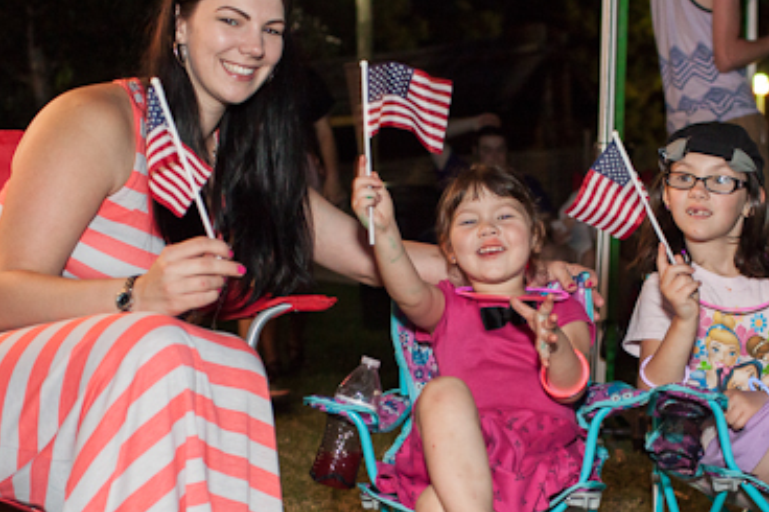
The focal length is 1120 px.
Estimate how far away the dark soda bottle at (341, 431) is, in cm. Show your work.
Opposite edges: (369, 356), (328, 486)
True size: about 27.7 cm
Size in the image = sqrt((369 - 328)^2 + (486 - 356)^2) = 136 px
Depth = focal length * true size / size in the image = 1120 * 27.7 / 136 = 228.1 cm
